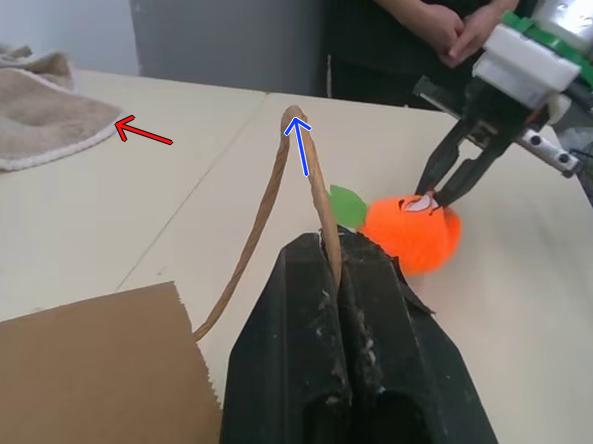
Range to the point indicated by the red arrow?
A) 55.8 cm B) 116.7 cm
A
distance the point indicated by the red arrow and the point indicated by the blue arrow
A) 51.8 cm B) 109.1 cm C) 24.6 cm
A
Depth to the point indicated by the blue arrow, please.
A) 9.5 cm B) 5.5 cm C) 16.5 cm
A
